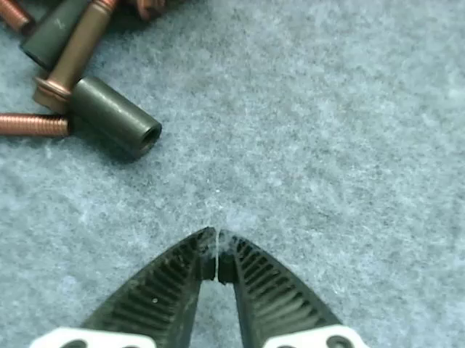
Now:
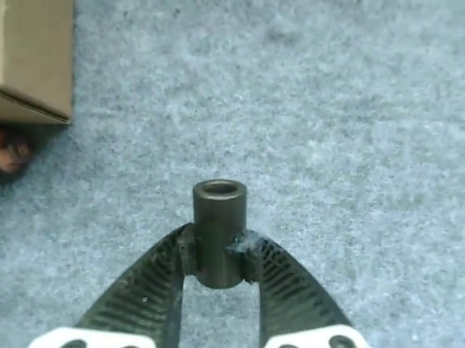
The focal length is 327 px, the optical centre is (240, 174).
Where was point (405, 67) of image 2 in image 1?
out of view
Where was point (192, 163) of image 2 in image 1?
[319, 67]
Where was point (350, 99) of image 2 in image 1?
out of view
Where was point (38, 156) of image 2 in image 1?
[169, 13]
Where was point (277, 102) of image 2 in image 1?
[419, 38]
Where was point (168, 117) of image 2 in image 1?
[308, 18]
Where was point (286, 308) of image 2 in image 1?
on the gripper
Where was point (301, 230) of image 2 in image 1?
[414, 168]
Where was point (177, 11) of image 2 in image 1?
out of view
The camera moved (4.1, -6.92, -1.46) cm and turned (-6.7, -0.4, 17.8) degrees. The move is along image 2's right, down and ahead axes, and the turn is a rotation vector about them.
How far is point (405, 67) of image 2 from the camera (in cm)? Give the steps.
In image 1: out of view, so can't triangulate
Estimated depth ≈ 16.0 cm
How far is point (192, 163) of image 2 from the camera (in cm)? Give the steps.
In image 1: (319, 67)
Lens distortion: small
Without the rotation = (319, 67) rotated by (6.7, 0.4, -17.8) degrees = (281, 2)
Disparity in y = 2 − 163 = -161 px
Pixels from centre = 2 − 174 = -172 px
Depth = (focal length × move down − pixels from centre × move ahead) ÷ disparity = (327 × (-6.92) − (-172) × (-1.46)) ÷ (-161) = (-2262.84 − 251.12) ÷ (-161) = -2513.96 ÷ (-161) = 15.6 cm
